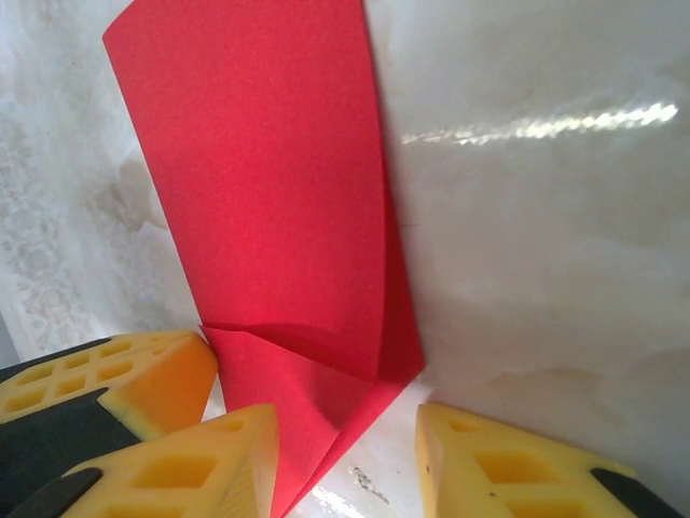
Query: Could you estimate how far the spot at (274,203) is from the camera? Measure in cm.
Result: 10.4
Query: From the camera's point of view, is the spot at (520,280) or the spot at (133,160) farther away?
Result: spot at (133,160)
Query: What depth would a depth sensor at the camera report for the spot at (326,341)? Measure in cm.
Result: 10.4
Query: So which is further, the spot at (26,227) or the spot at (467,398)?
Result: spot at (26,227)
